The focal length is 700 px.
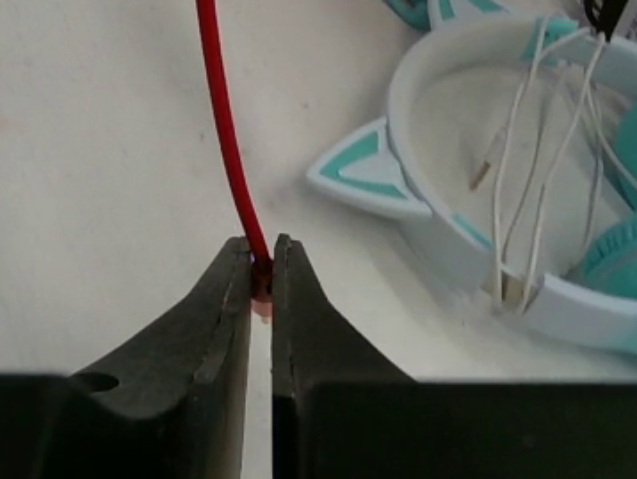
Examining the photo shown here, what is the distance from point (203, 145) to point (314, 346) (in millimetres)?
217

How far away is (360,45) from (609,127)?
0.14 m

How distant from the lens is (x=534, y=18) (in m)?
0.35

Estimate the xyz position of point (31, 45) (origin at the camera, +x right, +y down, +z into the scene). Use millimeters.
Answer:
(-125, -84, 293)

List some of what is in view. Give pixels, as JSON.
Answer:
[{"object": "thin red cable", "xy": [207, 27]}]

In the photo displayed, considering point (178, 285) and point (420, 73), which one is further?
point (420, 73)

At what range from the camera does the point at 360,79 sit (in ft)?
1.13

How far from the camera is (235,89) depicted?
12.45 inches

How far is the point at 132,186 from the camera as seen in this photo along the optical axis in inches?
10.75

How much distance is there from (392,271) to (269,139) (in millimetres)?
79

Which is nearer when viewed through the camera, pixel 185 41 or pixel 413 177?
pixel 413 177

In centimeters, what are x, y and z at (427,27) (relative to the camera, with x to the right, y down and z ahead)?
(6.0, -11.6, 37.6)

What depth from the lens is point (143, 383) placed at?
0.07m

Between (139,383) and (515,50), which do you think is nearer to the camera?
(139,383)

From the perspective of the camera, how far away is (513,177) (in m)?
0.34

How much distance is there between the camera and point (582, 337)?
0.905ft

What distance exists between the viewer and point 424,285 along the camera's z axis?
29.3 centimetres
